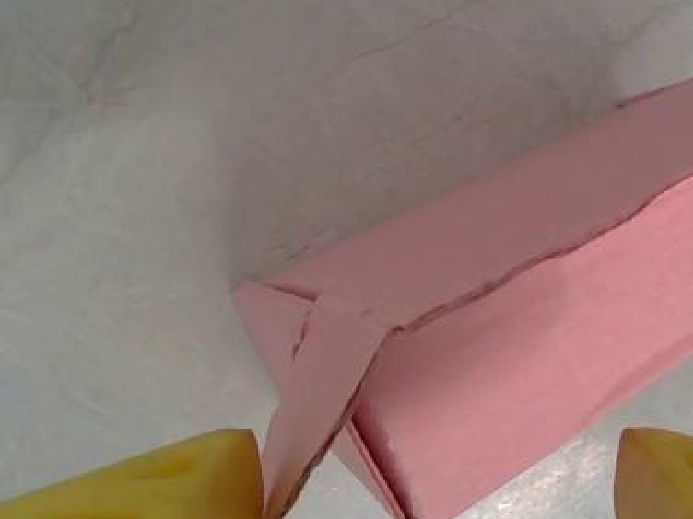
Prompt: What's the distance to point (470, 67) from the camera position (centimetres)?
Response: 23.4 centimetres

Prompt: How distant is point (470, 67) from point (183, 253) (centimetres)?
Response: 10.9 centimetres

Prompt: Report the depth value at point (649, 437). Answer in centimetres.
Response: 8.3 centimetres

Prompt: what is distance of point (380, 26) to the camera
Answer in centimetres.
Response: 22.5 centimetres

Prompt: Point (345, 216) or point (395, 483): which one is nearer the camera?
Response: point (395, 483)

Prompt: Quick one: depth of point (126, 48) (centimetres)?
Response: 20.6 centimetres

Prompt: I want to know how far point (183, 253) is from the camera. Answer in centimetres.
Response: 21.2 centimetres

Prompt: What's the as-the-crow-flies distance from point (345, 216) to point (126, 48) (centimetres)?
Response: 7.9 centimetres

